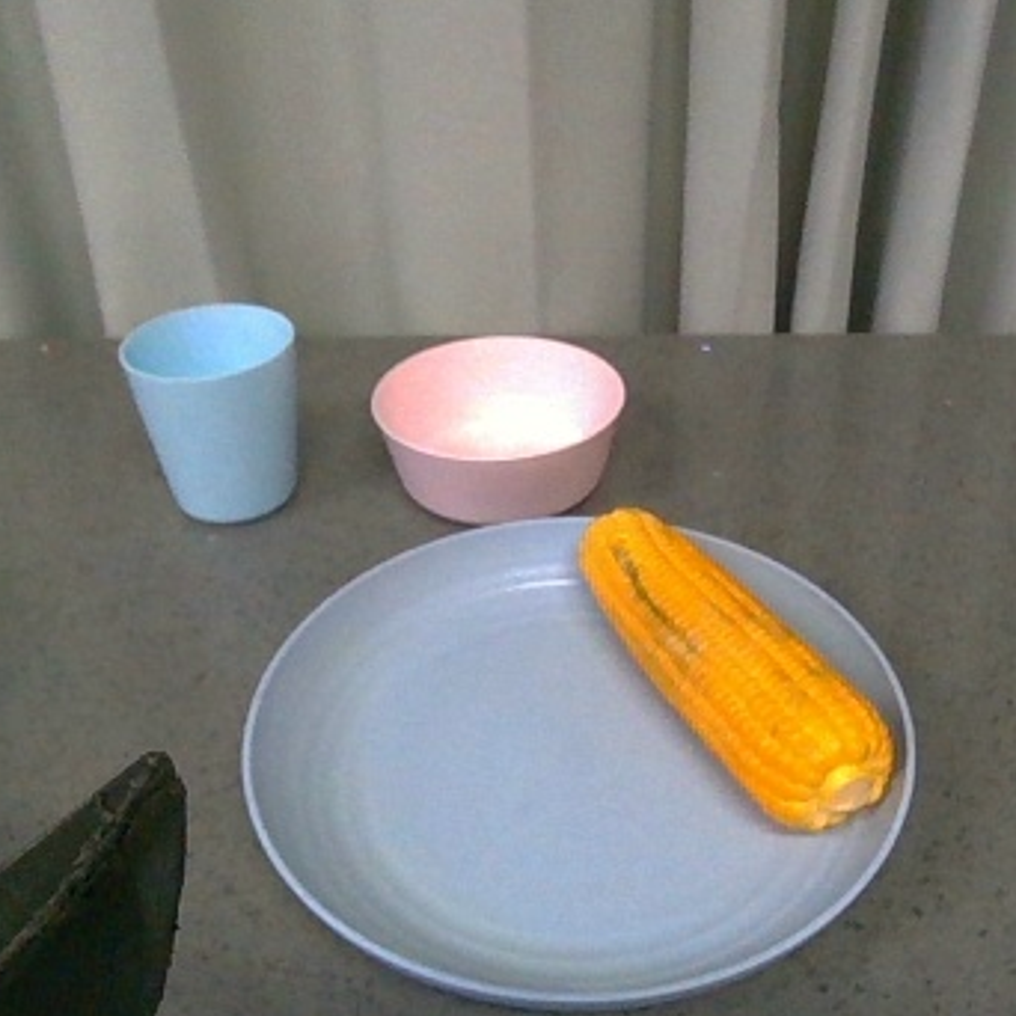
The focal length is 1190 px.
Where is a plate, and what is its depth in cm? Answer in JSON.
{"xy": [482, 797], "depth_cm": 40.3}
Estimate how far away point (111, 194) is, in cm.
67.4
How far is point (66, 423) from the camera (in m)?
0.64
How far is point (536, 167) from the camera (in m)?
0.66
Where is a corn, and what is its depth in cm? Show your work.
Pixel: (785, 723)
Endpoints: (682, 714), (779, 618)
Size in pixels = √((779 − 682)² + (714 − 618)²) = 136 px
True size ≈ 4.7 cm
Depth = focal length × true size ÷ size in pixels = 1190 × 4.7 ÷ 136 = 41.1 cm
